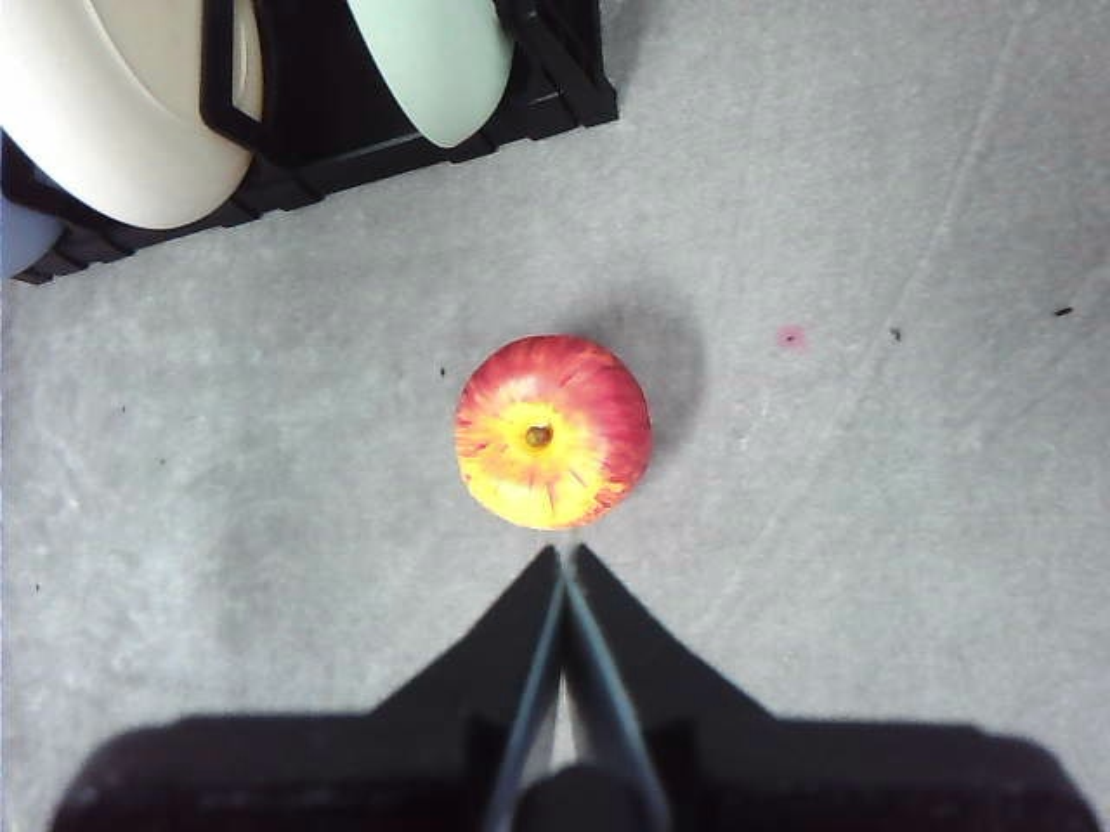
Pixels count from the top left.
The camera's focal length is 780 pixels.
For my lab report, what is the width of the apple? 2.8 in
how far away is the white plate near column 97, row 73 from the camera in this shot 11.1 in
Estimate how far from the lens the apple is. 10.9 in
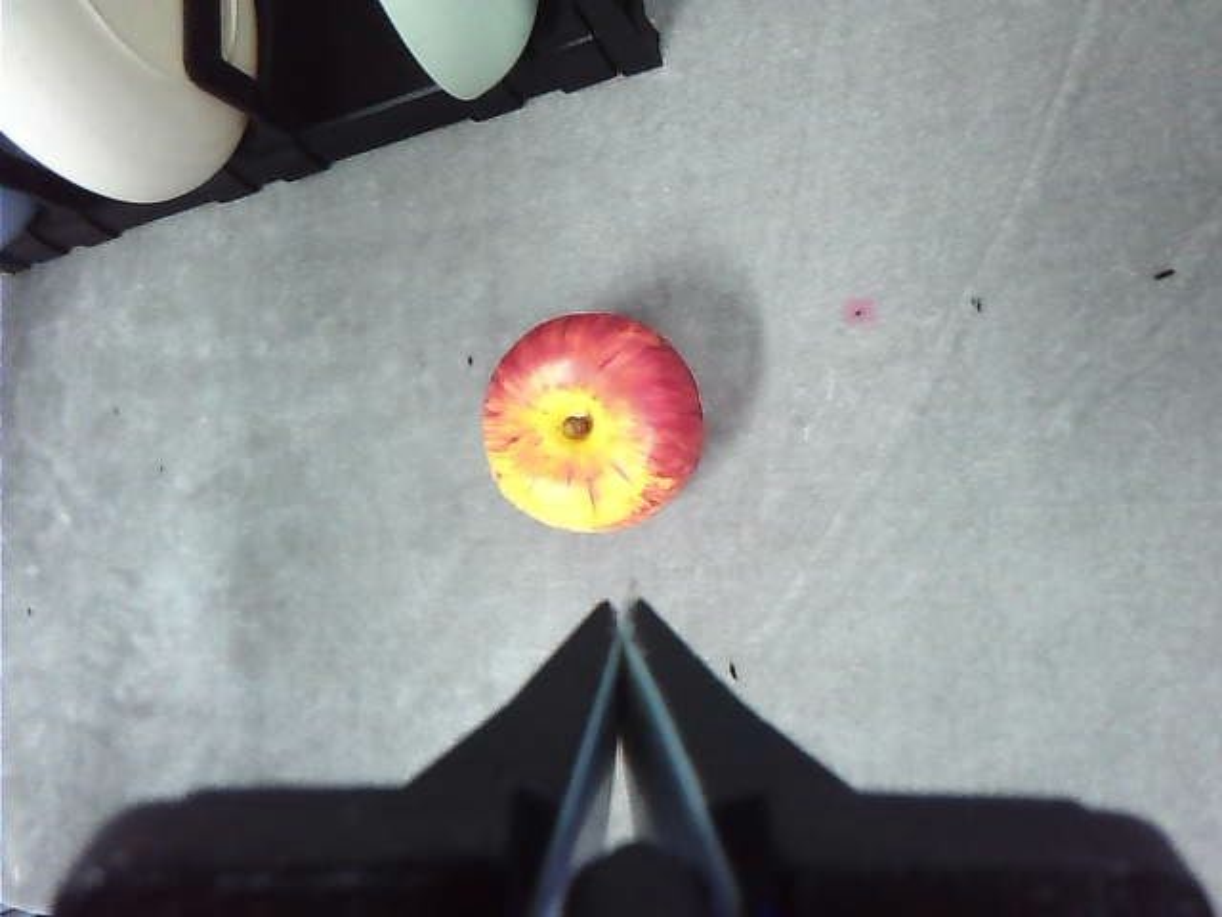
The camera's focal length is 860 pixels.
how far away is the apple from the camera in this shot 10.7 in
